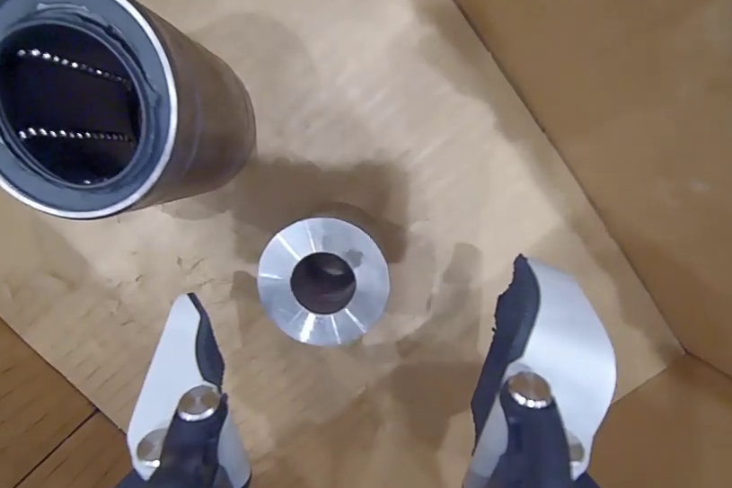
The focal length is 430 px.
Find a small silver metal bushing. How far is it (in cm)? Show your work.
Location: (323, 277)
Edge pixels: (258, 281), (389, 281)
Span in the image = 389 - 258 = 131 px
Physical span ≈ 3.7 cm
Depth = focal length × physical span / span in the image = 430 × 3.7 / 131 = 12.1 cm
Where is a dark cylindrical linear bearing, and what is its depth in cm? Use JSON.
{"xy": [83, 101], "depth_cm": 11.2}
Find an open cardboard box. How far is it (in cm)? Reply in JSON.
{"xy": [390, 56], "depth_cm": 14.8}
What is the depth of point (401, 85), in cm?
15.1
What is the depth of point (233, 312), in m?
0.173
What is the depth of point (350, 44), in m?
0.147
